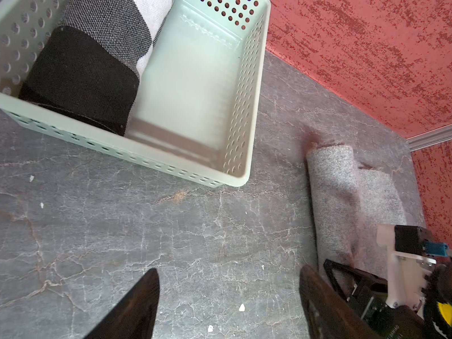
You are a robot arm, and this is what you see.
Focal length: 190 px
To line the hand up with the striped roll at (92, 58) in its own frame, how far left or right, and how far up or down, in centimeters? left: 14 / up: 9
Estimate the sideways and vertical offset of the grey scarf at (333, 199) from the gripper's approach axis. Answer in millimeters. right: 186 / down: 114
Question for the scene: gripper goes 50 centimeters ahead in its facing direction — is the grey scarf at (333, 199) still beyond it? No
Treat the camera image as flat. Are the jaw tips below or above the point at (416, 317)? Above
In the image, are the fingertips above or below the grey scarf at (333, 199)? Below
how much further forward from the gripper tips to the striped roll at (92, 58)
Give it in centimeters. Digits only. 16
